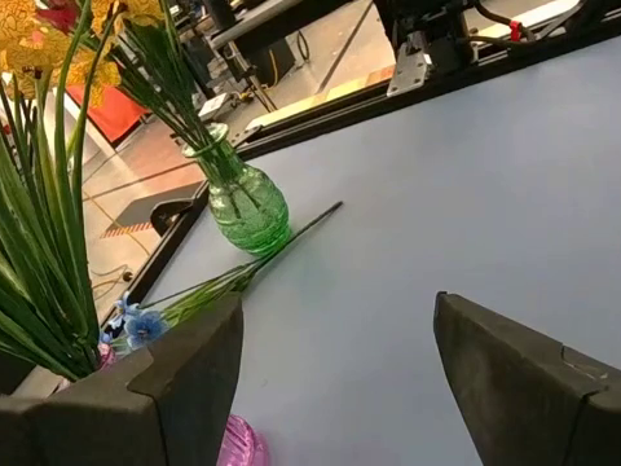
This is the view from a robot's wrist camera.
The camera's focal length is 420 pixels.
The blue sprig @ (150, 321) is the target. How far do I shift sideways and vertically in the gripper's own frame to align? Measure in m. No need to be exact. The gripper should go 0.14 metres to the left and 0.13 metres down.
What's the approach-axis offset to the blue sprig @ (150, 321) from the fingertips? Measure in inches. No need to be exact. 8 inches from the fingertips.
